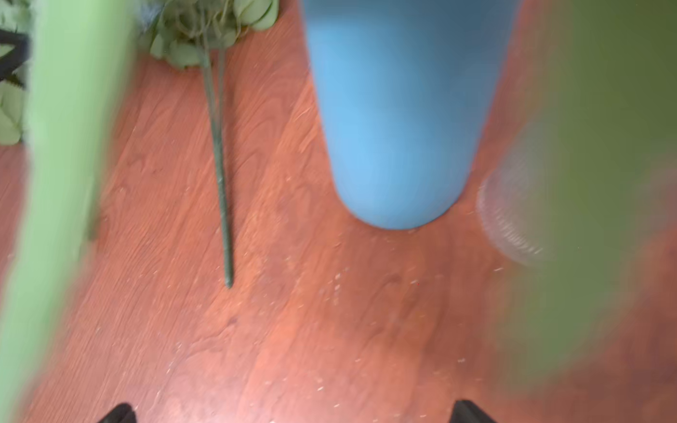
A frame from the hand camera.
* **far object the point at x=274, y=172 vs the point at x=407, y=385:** The point at x=274, y=172
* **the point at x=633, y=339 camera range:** 21.6 centimetres
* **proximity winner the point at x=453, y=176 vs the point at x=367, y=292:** The point at x=453, y=176
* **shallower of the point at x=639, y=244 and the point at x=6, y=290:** The point at x=639, y=244
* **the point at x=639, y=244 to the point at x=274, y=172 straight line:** 26.2 centimetres
